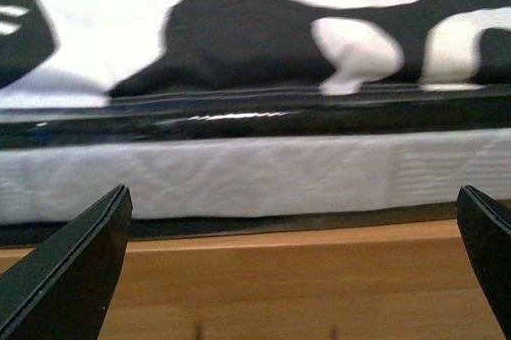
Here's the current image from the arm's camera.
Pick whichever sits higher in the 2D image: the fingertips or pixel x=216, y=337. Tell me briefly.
In the 2D image, the fingertips appear higher than pixel x=216, y=337.
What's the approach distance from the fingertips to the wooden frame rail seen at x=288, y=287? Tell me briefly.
Approx. 2.5 inches.
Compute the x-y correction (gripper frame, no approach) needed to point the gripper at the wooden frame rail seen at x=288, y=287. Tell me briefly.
It's 0.3 inches to the right and 4.8 inches down.
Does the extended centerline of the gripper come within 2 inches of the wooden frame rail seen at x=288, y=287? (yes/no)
no
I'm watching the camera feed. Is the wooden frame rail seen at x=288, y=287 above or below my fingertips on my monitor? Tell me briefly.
In the image, the wooden frame rail seen at x=288, y=287 is below the fingertips.
